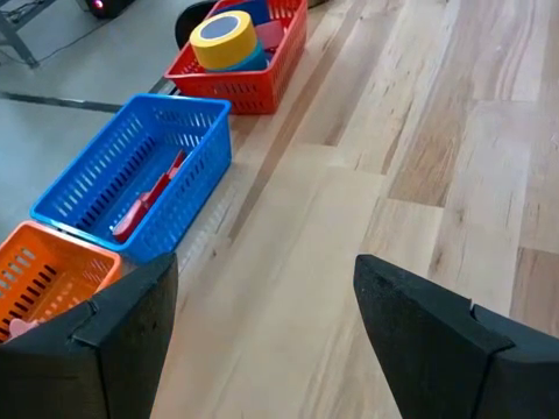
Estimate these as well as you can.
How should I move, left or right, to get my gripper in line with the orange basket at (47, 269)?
left
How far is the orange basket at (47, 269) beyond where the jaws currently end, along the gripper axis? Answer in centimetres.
18.0
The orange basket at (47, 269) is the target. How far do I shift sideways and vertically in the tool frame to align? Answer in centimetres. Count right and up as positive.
-16.6, -9.5
